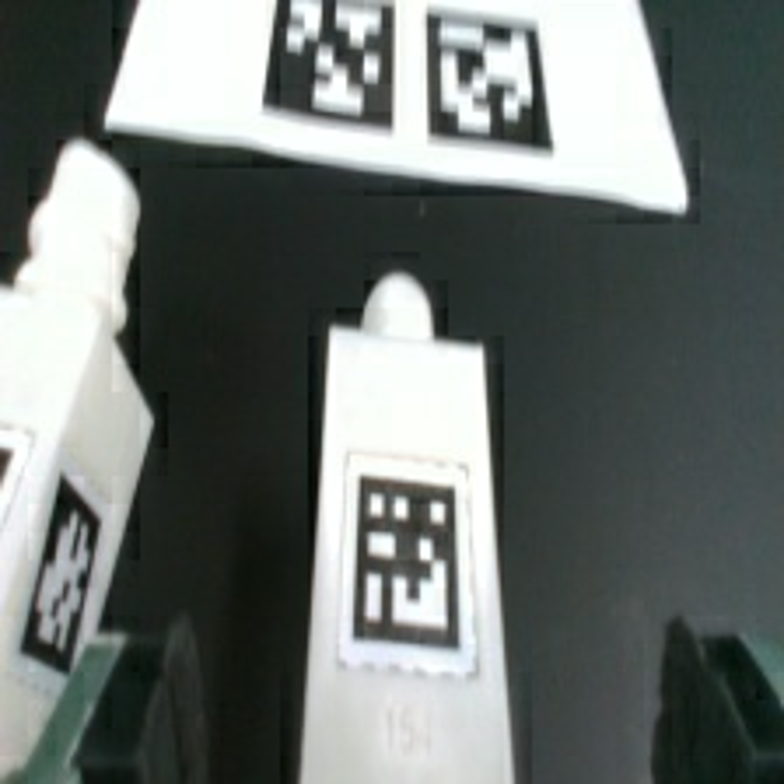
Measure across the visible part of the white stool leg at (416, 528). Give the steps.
Actual size ≈ 3.4 cm
Edge pixels: (320, 528), (491, 528)
Apparent size = 491 - 320 = 171 px
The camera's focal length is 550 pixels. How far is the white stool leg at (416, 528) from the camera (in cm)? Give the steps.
Distance = focal length · actual size / apparent size = 550 · 3.4 / 171 = 10.9 cm
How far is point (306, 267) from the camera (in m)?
0.178
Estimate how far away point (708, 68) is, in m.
0.244
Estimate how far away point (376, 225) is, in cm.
18.8
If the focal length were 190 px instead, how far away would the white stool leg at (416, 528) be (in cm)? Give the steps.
Distance = focal length · actual size / apparent size = 190 · 3.4 / 171 = 3.8 cm
